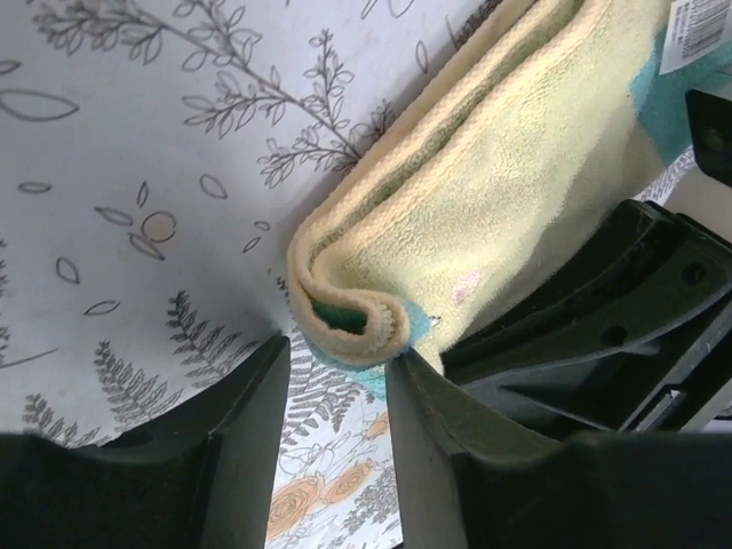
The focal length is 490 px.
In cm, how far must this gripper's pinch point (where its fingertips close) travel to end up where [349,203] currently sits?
4.6

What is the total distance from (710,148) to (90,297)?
22.0 cm

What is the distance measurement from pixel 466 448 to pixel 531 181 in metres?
0.12

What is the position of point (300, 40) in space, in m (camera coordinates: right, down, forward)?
(-0.014, -0.048, 0.100)

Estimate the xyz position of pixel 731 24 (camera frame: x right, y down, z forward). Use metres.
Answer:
(0.130, -0.089, 0.181)

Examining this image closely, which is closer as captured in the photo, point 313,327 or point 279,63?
point 279,63

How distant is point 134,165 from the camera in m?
0.09

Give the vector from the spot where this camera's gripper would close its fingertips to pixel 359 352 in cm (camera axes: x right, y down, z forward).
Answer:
(0.8, -0.1, -2.2)

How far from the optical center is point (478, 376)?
19.6cm

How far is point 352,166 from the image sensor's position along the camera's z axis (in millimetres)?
129

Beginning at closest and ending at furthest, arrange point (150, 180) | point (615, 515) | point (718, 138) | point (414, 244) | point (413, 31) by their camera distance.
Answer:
point (615, 515) < point (150, 180) < point (413, 31) < point (414, 244) < point (718, 138)

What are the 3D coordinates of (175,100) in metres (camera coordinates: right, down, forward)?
(-0.035, -0.032, 0.090)

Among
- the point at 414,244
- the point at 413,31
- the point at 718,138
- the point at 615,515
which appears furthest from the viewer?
the point at 718,138

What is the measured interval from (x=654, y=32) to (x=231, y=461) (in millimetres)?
180

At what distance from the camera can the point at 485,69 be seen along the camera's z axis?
12.9cm

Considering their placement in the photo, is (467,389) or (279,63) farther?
(467,389)

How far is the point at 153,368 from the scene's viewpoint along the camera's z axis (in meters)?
0.12

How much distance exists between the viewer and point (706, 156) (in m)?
0.20

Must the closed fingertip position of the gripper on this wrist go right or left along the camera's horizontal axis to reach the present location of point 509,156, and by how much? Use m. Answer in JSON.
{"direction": "right", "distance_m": 0.053}

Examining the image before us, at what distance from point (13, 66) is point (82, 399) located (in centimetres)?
7.4

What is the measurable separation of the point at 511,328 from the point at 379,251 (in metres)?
0.09

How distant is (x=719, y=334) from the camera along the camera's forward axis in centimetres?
18.0

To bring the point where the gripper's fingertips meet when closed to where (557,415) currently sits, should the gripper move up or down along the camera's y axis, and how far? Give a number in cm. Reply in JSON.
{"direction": "down", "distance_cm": 4.0}

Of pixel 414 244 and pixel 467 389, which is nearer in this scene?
pixel 414 244

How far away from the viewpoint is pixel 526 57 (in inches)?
5.38

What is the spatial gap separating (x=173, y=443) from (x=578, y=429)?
0.19 metres

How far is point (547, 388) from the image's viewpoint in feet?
0.66
